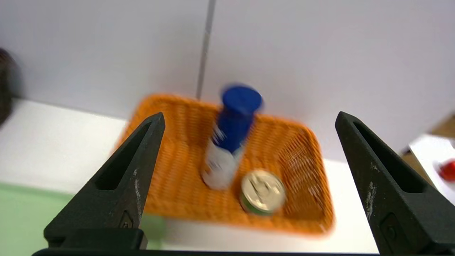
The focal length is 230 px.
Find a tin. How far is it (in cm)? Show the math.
Location: (263, 195)
Endpoints: (241, 190), (285, 195)
Apparent size = sqrt((285 - 241)^2 + (195 - 190)^2) = 44 px
Physical size: about 6.8 cm
Distance from the camera = focal length * physical size / apparent size = 230 * 6.8 / 44 = 35.5 cm
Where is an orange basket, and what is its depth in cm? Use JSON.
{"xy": [282, 150], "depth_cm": 43.2}
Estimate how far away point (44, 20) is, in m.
0.327
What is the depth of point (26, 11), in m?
0.321
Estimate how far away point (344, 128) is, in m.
0.117
